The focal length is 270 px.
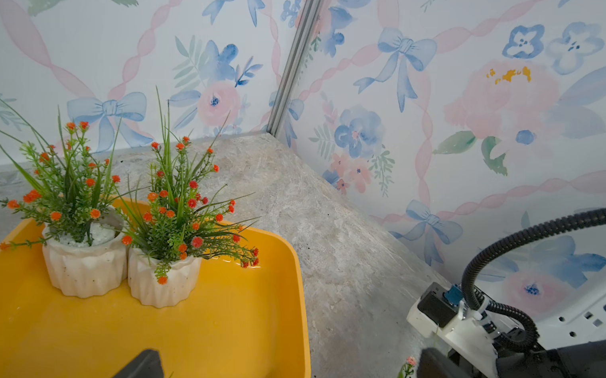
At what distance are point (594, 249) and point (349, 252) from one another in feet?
1.576

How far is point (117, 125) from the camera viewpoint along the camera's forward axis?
0.546 metres

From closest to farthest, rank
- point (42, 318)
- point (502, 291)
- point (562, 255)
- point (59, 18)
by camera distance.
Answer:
point (42, 318)
point (59, 18)
point (562, 255)
point (502, 291)

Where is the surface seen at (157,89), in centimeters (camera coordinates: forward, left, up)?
(57.3, 31.2, 19.7)

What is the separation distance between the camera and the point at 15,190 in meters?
0.389

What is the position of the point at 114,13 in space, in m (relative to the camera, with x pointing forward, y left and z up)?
(0.451, 0.316, 0.273)

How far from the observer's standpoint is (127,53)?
0.494 m

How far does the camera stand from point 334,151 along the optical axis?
2.770 feet

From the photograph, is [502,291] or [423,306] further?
[502,291]

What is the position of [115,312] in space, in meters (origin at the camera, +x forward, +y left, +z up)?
(0.318, 0.238, -0.146)

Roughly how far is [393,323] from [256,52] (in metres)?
0.685

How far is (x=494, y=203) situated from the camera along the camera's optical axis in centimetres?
63.5

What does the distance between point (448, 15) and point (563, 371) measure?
0.629 m

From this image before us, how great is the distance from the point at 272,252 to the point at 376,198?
454mm

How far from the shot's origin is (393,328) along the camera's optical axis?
1.583 feet

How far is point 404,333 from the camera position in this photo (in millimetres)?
485

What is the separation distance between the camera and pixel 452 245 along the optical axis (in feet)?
2.324

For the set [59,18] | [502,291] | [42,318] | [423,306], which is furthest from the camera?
[502,291]

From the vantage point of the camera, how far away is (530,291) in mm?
632

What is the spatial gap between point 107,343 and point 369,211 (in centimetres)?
68.9

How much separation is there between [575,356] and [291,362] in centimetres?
26.6

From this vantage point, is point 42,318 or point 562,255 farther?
point 562,255

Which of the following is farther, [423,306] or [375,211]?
[375,211]
